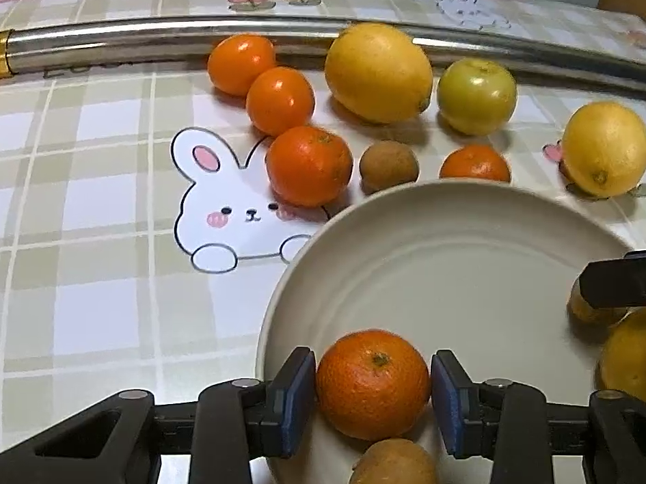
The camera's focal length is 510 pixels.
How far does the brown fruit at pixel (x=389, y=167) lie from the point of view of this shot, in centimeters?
The camera sees the brown fruit at pixel (x=389, y=167) at a depth of 22.3 cm.

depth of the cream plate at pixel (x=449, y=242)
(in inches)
From the lens, the cream plate at pixel (x=449, y=242) is about 8.4 in away.

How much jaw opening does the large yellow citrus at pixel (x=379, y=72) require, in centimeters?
The estimated width of the large yellow citrus at pixel (x=379, y=72) is 5.9 cm.

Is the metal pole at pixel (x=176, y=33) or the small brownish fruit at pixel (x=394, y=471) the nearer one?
Between the metal pole at pixel (x=176, y=33) and the small brownish fruit at pixel (x=394, y=471), the one that comes first in depth is the small brownish fruit.

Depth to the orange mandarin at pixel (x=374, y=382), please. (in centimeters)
The orange mandarin at pixel (x=374, y=382) lies at roughly 13.3 cm from the camera.

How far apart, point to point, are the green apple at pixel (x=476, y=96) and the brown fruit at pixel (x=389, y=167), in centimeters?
The distance of the green apple at pixel (x=476, y=96) from the brown fruit at pixel (x=389, y=167) is about 7.2 cm.

